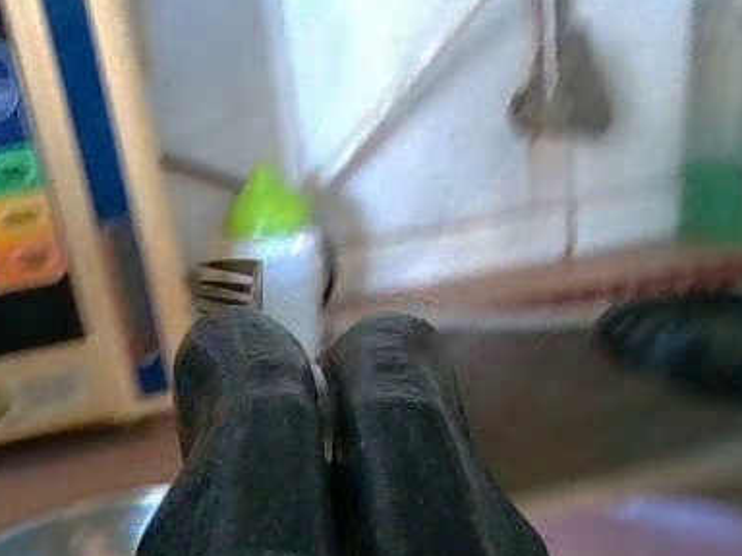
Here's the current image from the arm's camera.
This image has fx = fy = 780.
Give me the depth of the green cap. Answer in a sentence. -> Seen from the camera, the green cap lies at a depth of 416 mm.
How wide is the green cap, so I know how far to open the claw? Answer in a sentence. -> The span of the green cap from edge to edge is 43 mm.
